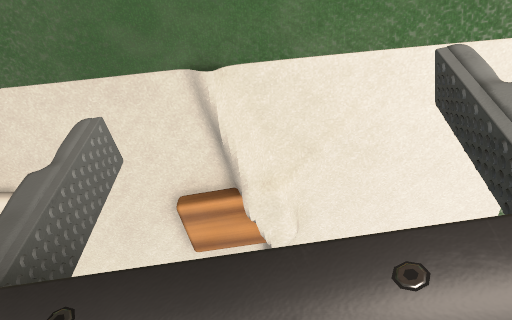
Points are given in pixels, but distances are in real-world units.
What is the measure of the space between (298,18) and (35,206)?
341 millimetres

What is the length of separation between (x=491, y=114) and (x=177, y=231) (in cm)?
50.2

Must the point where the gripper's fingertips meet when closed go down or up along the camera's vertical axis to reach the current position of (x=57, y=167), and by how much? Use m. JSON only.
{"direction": "down", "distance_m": 0.019}

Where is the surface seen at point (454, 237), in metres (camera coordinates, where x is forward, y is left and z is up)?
(0.061, -0.027, -0.011)

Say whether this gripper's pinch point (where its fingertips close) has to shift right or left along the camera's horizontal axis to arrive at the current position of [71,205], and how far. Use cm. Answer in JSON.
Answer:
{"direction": "left", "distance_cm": 5.5}

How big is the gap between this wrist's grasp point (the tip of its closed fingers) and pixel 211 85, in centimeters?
29.3

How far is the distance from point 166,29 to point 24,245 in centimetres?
34.7

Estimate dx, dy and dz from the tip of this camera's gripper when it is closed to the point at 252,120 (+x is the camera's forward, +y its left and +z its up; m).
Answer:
(0.320, 0.007, 0.025)

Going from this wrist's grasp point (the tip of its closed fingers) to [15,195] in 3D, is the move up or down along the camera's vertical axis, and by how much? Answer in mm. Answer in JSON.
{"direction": "down", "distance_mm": 27}

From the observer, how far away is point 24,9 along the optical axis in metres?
0.412

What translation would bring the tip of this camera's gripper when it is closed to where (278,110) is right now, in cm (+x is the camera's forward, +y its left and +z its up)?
(31.4, -2.0, 3.5)

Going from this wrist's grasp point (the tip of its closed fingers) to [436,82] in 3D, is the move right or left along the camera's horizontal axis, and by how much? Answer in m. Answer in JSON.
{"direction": "right", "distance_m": 0.053}

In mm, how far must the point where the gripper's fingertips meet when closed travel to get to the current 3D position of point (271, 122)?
324

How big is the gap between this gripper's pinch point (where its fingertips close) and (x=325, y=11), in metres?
0.287

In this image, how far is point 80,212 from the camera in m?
0.130

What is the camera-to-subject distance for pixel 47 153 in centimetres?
50.4

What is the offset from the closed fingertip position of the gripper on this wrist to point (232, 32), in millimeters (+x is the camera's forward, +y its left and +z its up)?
(268, 25, 103)

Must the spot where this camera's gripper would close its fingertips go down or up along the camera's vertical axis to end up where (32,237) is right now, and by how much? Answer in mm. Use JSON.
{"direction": "down", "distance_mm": 36}

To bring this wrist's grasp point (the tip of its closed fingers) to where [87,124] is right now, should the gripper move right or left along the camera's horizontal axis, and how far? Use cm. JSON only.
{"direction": "left", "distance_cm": 6.0}

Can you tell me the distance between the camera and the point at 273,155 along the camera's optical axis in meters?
0.494
